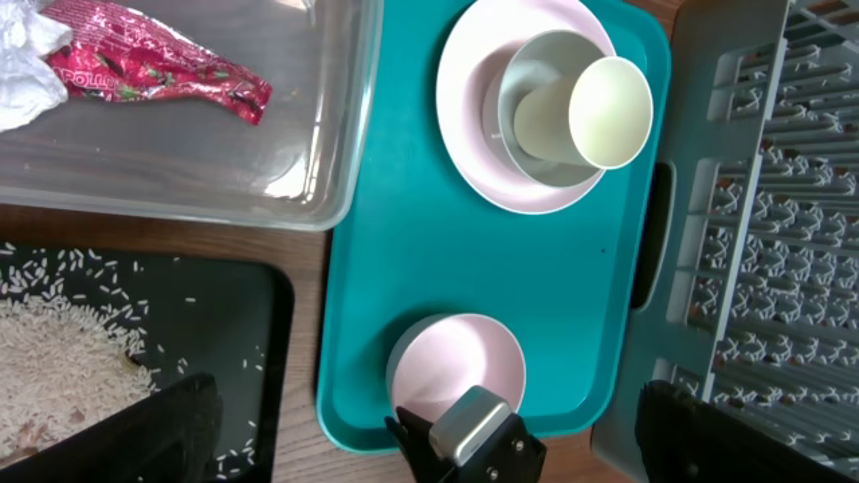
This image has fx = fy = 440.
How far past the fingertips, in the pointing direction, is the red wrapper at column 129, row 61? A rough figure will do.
0.19 m

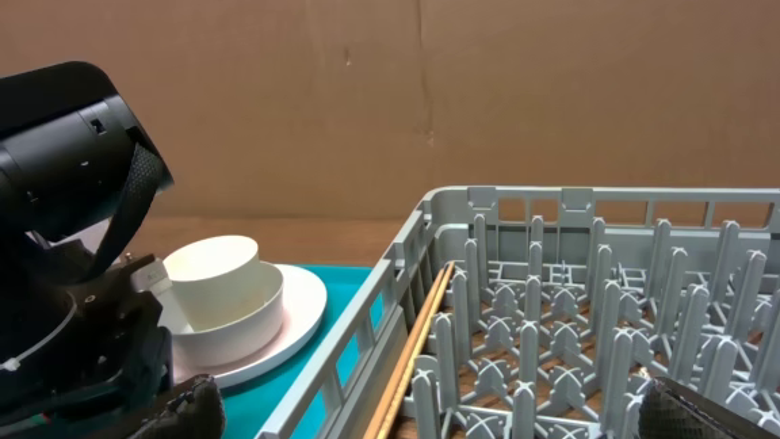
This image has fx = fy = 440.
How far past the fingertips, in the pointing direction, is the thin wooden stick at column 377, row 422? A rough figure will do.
0.14 m

